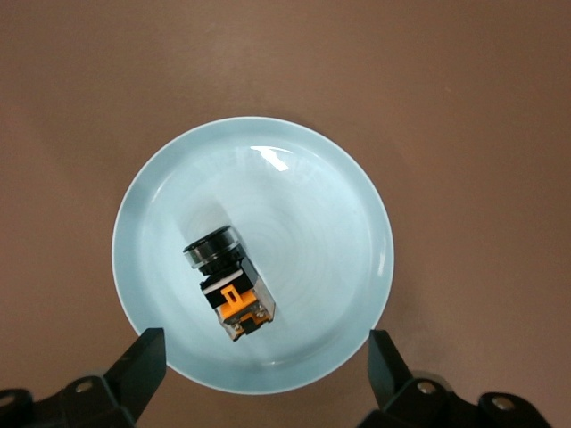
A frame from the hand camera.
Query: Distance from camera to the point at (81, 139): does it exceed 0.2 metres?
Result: yes
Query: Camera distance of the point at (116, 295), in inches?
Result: About 9.8 inches from the camera.
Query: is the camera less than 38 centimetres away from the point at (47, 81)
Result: yes
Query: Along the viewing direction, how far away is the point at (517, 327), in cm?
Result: The depth is 24.8 centimetres.
